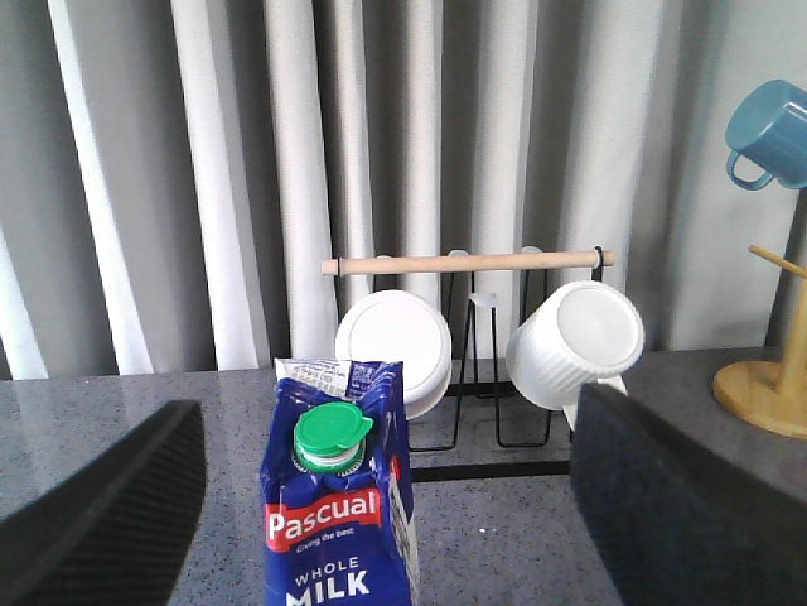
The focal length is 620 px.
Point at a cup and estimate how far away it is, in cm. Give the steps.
Location: (766, 131)
Endpoints: (766, 83), (766, 184)
Apparent size = 184 - 83 = 101 px
Physical size ~ 8.8 cm
Distance from the camera = focal length * physical size / apparent size = 620 * 8.8 / 101 = 54.0 cm
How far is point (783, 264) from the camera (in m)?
0.579
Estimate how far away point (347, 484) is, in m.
0.256
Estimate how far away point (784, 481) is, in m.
0.516
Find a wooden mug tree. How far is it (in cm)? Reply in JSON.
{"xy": [763, 392], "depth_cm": 62.4}
